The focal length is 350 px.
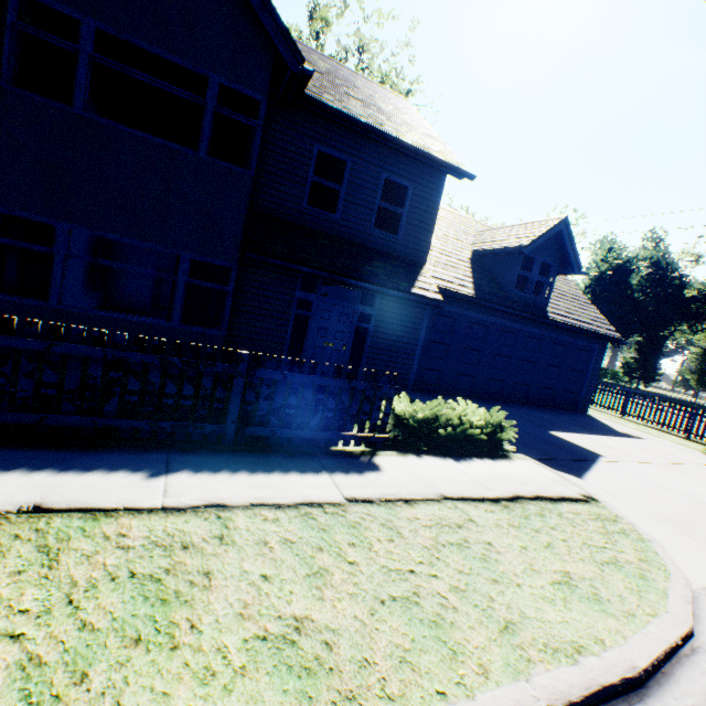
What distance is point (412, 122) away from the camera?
12.0 meters

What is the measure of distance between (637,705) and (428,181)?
1105 centimetres

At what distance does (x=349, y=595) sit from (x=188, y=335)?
6591 mm

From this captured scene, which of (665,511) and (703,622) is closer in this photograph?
(703,622)

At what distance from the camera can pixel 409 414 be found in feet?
19.5

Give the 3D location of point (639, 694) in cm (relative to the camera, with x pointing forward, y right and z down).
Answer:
(238, 193, 230)

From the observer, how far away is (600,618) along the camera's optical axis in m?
2.85

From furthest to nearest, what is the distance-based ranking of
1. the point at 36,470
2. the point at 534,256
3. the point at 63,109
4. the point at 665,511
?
1. the point at 534,256
2. the point at 63,109
3. the point at 665,511
4. the point at 36,470

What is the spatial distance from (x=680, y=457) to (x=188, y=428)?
13.4 m

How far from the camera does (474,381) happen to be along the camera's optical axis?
1275 centimetres

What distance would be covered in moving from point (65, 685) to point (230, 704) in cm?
76

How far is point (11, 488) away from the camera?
9.43 feet

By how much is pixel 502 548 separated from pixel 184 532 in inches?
117

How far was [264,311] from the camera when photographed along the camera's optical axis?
9.32m

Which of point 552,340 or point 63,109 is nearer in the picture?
point 63,109

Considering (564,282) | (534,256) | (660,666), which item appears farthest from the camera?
(564,282)

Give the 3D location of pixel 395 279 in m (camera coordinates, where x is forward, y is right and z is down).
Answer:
(9.59, 1.15, -1.99)

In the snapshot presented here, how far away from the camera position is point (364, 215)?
32.5ft

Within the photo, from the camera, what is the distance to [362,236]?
32.8 feet

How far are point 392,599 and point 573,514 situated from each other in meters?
3.38

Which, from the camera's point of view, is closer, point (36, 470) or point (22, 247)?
point (36, 470)

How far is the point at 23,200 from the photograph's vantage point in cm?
622

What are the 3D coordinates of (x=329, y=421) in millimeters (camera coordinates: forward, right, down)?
(5215, -350, 1019)
